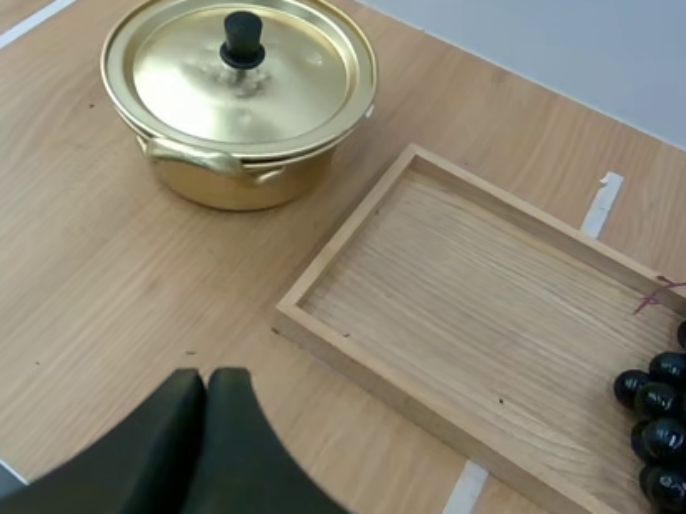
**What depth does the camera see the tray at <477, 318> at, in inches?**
It's roughly 15.4 inches from the lens.

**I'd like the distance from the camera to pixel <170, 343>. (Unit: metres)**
About 0.361 metres.

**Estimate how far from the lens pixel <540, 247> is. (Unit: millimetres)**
About 427 millimetres.

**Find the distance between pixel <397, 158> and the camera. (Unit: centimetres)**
It's about 46.6 centimetres away.

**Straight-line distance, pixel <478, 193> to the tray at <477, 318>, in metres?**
roughly 0.088 metres

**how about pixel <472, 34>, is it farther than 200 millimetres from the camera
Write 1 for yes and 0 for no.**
1

